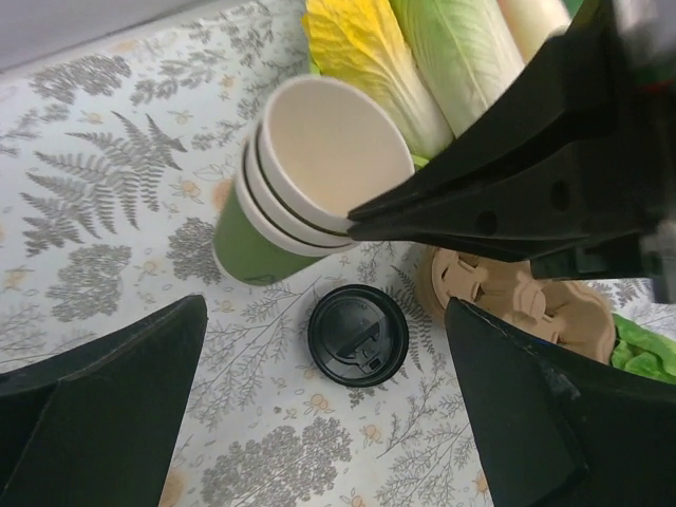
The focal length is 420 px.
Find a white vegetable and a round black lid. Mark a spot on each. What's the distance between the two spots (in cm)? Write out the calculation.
White vegetable: pixel (533, 20), depth ≈ 39.4 cm
Round black lid: pixel (357, 330), depth ≈ 38.7 cm
Difference in the image plane ≈ 34.1 cm
Depth difference = 39.4 - 38.7 = 0.7 cm
Distance = sqrt(difference in the image plane^2 + depth difference^2) = sqrt(34.1^2 + 0.7^2) = 34.1 cm
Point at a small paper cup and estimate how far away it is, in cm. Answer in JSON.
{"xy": [334, 152], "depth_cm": 25.5}
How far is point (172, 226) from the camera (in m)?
0.366
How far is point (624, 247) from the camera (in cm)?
13.3
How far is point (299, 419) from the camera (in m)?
0.365
